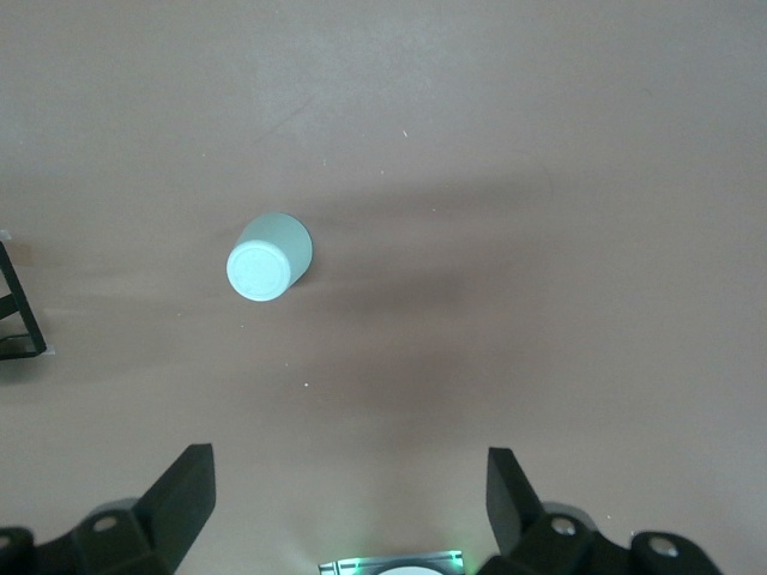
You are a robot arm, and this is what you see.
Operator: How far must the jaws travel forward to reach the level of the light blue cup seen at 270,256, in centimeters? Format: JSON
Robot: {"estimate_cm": 24.4}
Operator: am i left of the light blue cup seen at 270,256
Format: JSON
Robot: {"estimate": false}
